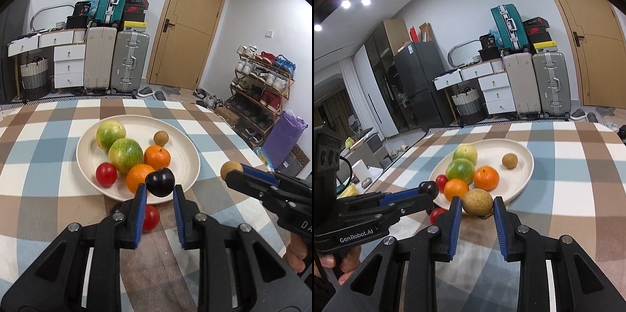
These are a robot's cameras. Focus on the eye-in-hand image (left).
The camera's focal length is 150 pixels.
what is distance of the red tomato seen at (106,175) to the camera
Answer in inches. around 8.3 in
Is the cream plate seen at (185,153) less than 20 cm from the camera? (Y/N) N
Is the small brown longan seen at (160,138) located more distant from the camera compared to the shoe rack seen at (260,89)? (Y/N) N
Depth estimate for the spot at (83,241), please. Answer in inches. around 2.5 in
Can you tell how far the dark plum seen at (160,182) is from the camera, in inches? around 5.2 in
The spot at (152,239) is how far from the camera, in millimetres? around 187 mm
